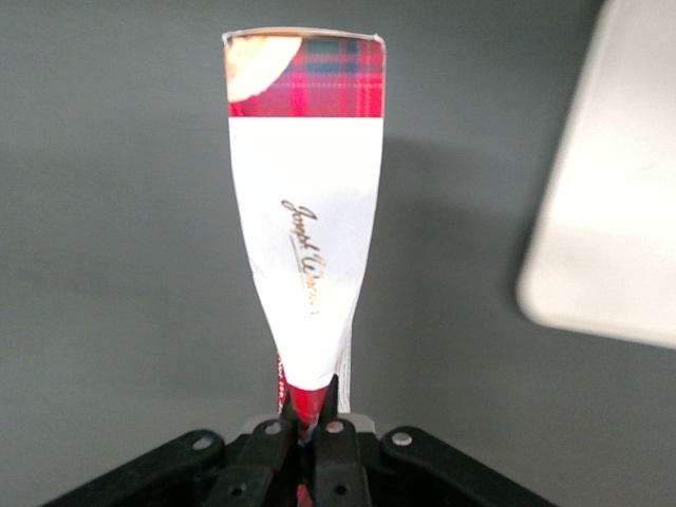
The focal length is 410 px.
what depth is the spot at (526,43) at
29.7 cm
the depth at the spot at (601,193)?
32.1 cm
which is deeper the spot at (139,224) or the spot at (257,70)
The spot at (139,224)
Is the spot at (45,196) or the spot at (246,147) the nearer one?
The spot at (246,147)
What is the depth value of the spot at (268,467)?
9.3 cm
Estimate how far the spot at (601,193) lies from the spot at (526,43) in the physical scene.
12.9 cm
what is distance between the spot at (246,147) and the spot at (45,196)
33.6 cm
